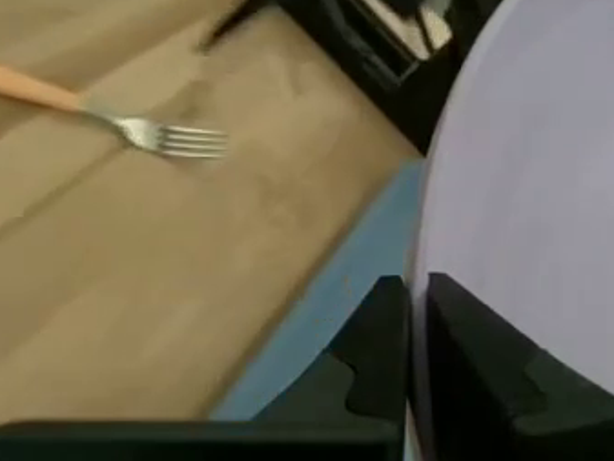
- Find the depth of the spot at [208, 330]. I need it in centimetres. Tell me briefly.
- From where the picture was taken, the spot at [208, 330] is about 34.9 cm away.
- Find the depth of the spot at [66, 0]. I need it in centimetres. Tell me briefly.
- From where the picture was taken, the spot at [66, 0] is about 38.5 cm away.
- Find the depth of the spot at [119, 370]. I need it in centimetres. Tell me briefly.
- From where the picture was taken, the spot at [119, 370] is about 31.6 cm away.
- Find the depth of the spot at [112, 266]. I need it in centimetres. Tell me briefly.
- From where the picture was taken, the spot at [112, 266] is about 33.5 cm away.
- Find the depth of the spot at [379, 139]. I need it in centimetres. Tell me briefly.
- From where the picture was taken, the spot at [379, 139] is about 48.4 cm away.
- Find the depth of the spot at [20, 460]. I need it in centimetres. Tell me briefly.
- From where the picture was taken, the spot at [20, 460] is about 3.9 cm away.
